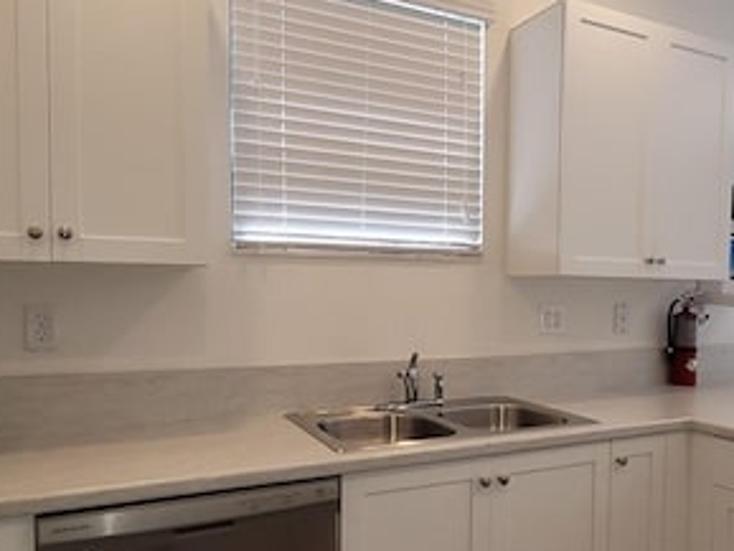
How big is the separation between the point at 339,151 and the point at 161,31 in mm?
679

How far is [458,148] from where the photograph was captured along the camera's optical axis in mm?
2480

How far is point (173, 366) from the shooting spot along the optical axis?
6.91 ft

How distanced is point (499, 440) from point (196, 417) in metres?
0.91

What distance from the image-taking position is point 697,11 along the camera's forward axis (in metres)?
2.91

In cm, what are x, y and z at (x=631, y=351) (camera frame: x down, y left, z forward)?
(32, -112, 267)

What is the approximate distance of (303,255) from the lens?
2.26 metres

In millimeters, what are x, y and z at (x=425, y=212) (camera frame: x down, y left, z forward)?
(-222, -229, 2432)

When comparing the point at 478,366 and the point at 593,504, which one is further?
the point at 478,366

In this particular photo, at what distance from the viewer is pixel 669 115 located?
2.40m

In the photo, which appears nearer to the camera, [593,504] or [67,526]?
[67,526]

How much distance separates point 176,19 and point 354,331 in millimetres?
1053

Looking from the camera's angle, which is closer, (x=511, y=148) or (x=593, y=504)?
(x=593, y=504)

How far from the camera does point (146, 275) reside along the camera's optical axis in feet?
6.87

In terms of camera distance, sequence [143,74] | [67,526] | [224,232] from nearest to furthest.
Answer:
[67,526] < [143,74] < [224,232]

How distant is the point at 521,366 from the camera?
8.10 ft

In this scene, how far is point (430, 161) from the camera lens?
8.01 feet

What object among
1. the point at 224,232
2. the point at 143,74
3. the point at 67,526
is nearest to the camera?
the point at 67,526

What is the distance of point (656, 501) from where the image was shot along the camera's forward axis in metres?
2.01

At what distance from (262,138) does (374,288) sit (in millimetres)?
601

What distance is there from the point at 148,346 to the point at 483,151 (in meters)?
1.33

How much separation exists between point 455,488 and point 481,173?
3.99 ft

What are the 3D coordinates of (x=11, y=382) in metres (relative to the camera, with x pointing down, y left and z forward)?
(0.29, 0.92, 1.95)
